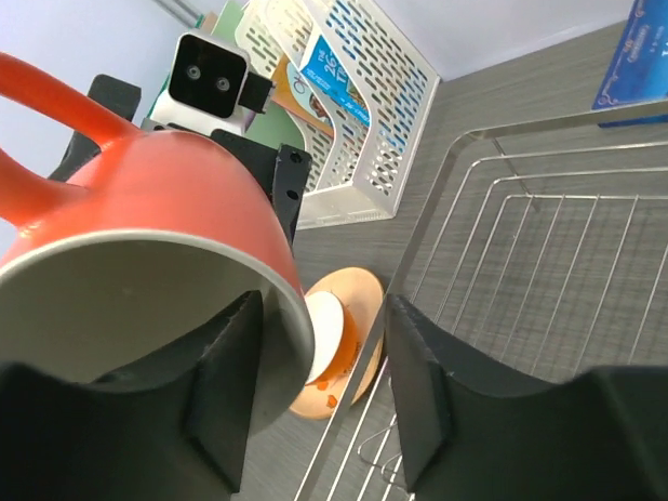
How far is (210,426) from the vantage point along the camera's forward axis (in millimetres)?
79

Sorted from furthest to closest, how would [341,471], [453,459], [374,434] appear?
1. [374,434]
2. [341,471]
3. [453,459]

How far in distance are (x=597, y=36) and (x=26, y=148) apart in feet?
2.56

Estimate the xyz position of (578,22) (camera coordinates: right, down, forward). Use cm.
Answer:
(28.3, -26.4, 48.5)

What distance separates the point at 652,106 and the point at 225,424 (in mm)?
317

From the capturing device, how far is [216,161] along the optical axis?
13.5cm

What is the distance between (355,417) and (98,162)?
433 mm

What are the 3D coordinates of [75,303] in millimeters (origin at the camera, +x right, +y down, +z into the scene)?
(-73, 15, 118)

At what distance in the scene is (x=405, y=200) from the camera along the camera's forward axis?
59.2 cm

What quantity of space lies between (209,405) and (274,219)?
64 mm

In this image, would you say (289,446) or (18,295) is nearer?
(18,295)

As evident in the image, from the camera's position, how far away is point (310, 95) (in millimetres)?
674

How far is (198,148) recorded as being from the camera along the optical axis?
0.452 ft

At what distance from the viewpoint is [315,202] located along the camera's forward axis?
0.64 metres

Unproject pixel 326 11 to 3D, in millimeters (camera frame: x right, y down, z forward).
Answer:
(-9, -303, 534)

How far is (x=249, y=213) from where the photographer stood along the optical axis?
11.3 centimetres

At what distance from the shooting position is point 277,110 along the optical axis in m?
0.68

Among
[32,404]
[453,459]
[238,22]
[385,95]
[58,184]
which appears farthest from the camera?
[238,22]

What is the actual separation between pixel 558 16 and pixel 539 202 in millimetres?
238

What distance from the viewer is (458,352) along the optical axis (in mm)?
90

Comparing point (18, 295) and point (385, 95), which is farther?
point (385, 95)

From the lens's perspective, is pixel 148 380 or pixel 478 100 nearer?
pixel 148 380

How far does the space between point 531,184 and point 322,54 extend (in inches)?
11.96
